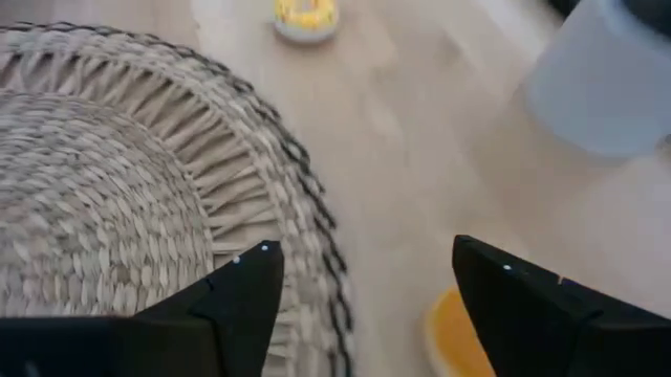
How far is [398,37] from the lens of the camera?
263mm

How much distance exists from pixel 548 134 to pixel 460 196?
0.289 feet

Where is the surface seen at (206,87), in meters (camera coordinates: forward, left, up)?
(0.212, 0.083, 0.067)

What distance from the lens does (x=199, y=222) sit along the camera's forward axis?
0.170m

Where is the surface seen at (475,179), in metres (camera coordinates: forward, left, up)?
(0.204, -0.083, 0.009)

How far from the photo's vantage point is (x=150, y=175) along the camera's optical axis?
0.181 metres

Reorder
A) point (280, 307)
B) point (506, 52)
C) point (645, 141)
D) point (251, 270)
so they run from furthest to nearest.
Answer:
point (506, 52) → point (645, 141) → point (280, 307) → point (251, 270)

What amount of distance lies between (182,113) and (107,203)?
67mm

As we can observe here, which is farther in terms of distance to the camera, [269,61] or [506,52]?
[506,52]

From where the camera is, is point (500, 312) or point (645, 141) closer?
point (500, 312)

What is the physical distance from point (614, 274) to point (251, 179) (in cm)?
20.4

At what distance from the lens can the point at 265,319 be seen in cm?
8.4

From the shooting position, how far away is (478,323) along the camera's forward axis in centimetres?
9.0

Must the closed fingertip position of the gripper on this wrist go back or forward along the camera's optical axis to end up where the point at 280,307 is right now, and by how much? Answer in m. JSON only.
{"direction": "forward", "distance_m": 0.045}

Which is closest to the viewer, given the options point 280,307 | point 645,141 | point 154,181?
point 280,307

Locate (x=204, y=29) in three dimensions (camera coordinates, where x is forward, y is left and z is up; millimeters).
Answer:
(246, 98, 120)

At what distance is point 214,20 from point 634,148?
30.1 centimetres

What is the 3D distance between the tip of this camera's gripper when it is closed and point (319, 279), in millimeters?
60

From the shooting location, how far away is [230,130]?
0.198m

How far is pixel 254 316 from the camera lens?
0.251ft

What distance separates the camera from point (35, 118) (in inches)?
7.45

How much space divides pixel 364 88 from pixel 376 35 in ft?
0.198

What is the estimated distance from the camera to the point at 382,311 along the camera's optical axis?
0.528 feet

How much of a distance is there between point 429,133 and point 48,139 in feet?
0.724

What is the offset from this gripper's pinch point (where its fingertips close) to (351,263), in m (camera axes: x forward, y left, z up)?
(0.062, 0.004, -0.017)

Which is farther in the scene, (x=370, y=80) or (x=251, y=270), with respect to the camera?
(x=370, y=80)

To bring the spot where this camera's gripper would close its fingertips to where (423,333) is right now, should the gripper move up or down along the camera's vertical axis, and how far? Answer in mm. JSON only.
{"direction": "down", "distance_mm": 47}
